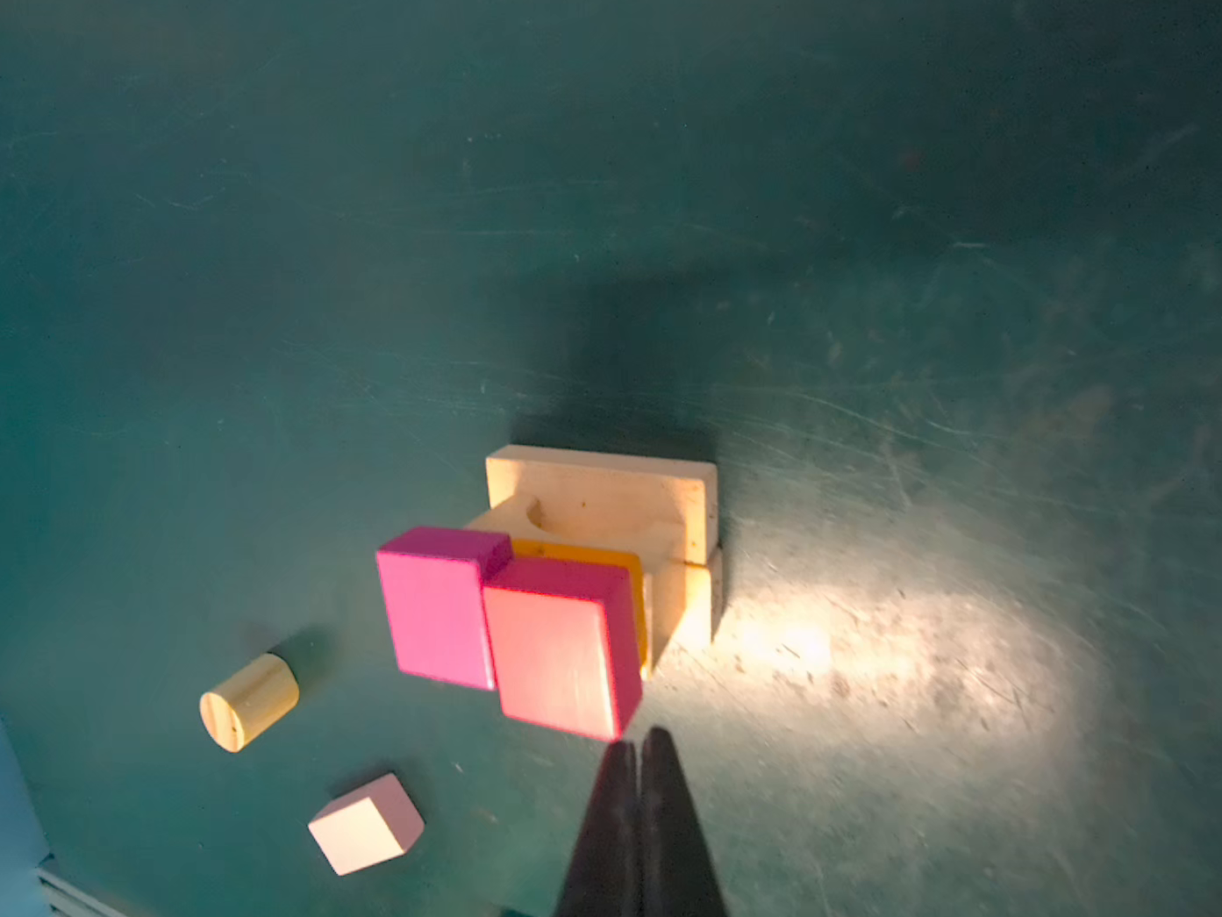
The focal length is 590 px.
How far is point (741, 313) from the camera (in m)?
0.17
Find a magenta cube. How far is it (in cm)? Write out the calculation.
Pixel: (436, 608)
Opposite edges: (429, 677), (448, 529)
Span in the image = sqrt((448 - 429)^2 + (677 - 529)^2) = 149 px
True span: about 3.2 cm
Distance from the camera = focal length * true span / span in the image = 590 * 3.2 / 149 = 12.7 cm
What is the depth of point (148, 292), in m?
0.27
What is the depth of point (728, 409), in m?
0.17
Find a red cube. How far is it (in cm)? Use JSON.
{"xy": [559, 650], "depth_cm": 11.9}
